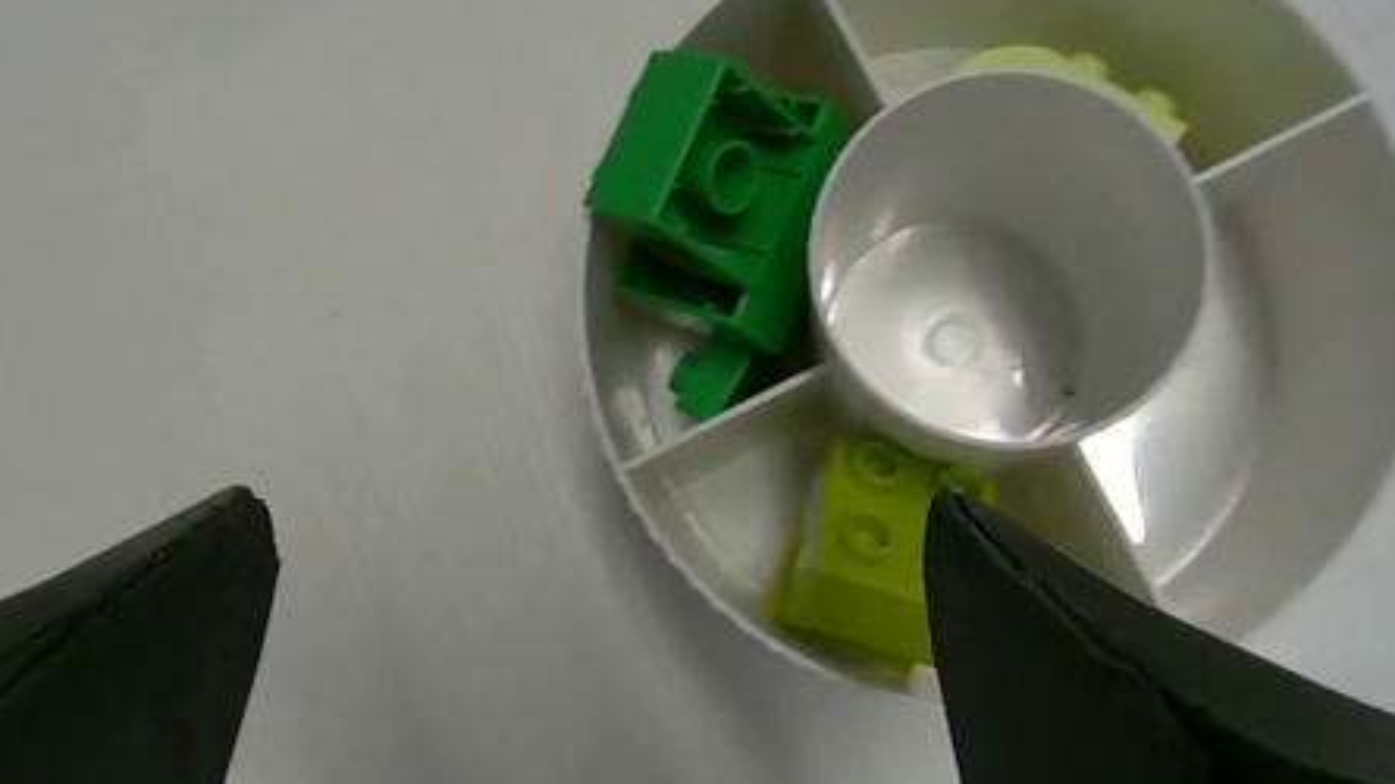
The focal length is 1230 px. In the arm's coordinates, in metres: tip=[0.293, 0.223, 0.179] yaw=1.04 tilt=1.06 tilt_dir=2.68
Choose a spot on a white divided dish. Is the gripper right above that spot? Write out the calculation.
White divided dish: pixel (1230, 484)
Spot straight below the gripper: (665, 544)
Gap right in the image ~ 0.121 m
Gap up in the image ~ 0.015 m
Image right, in the arm's axes = (cos(yaw), sin(yaw)) = (cos(1.04), sin(1.04)) = (0.506, 0.862)
Image up, in the arm's axes = (-sin(yaw), cos(yaw)) = (-0.862, 0.506)
Move = gap right * image right + gap up * image up = 0.121 * (0.506, 0.862) + 0.015 * (-0.862, 0.506) = (0.048, 0.112) m
Target = tip + move = (0.293, 0.223) + (0.048, 0.112) = (0.341, 0.335) m
Length of the move = sqrt(0.048**2 + 0.112**2) = 0.122 m
Lined up (within 0.02 m)? 0.122 >= 0.02, so no
